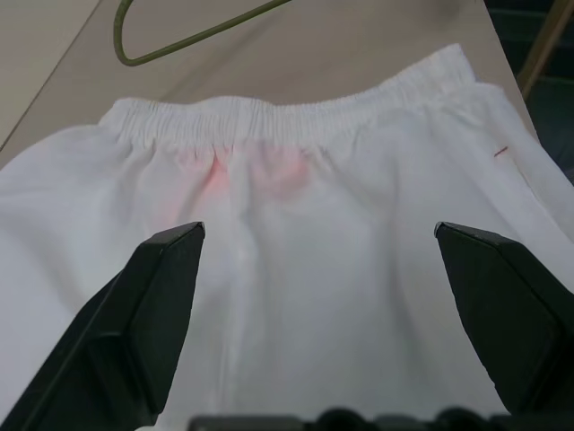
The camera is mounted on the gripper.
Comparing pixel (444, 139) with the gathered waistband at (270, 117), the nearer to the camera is pixel (444, 139).
